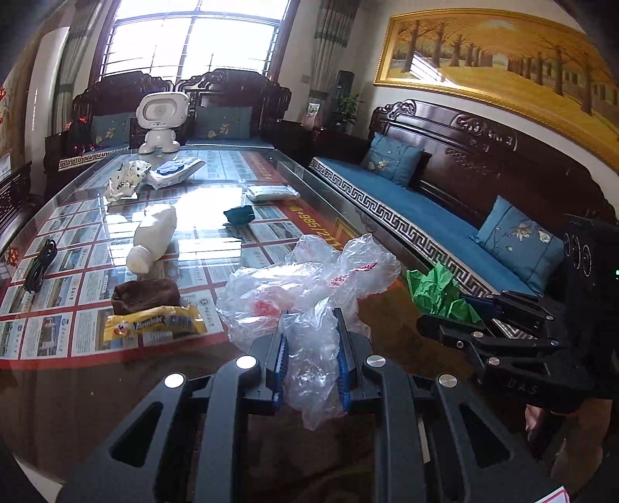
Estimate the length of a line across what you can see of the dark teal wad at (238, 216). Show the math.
Actual span: about 5.5 cm
Opposite edges: (226, 219), (254, 213)
Span in pixels = sqrt((254 - 226)^2 + (219 - 213)^2) = 29 px
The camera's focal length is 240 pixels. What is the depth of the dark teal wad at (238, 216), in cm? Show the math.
Depth = focal length * actual span / span in pixels = 240 * 5.5 / 29 = 45.5 cm
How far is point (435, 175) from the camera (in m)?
1.378
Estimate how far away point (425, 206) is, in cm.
124.1
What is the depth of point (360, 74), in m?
1.918
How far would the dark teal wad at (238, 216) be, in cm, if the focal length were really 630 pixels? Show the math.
Depth = focal length * actual span / span in pixels = 630 * 5.5 / 29 = 119.5 cm
